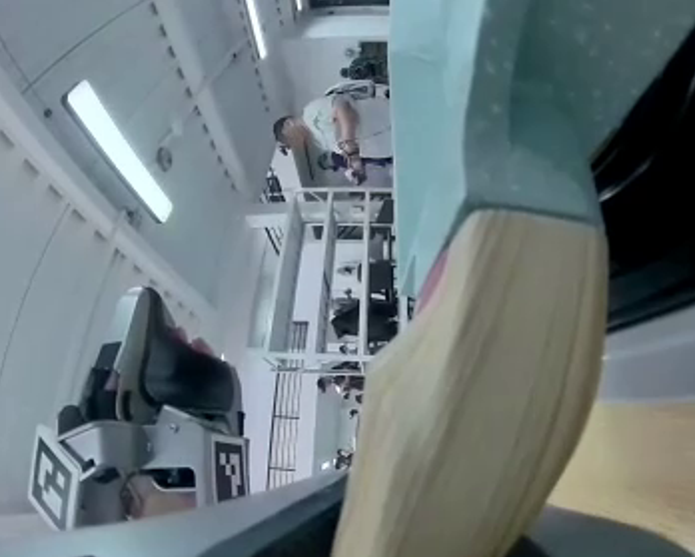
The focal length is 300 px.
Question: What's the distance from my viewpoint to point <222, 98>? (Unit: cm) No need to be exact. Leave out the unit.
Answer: 372

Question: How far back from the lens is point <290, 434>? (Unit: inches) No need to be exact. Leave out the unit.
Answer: 156

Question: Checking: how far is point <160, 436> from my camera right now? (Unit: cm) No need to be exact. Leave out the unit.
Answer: 18

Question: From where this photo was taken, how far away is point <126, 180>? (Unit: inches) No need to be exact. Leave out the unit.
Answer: 73

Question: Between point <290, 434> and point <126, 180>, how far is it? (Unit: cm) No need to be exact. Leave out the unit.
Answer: 368

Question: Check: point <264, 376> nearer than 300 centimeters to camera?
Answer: nope

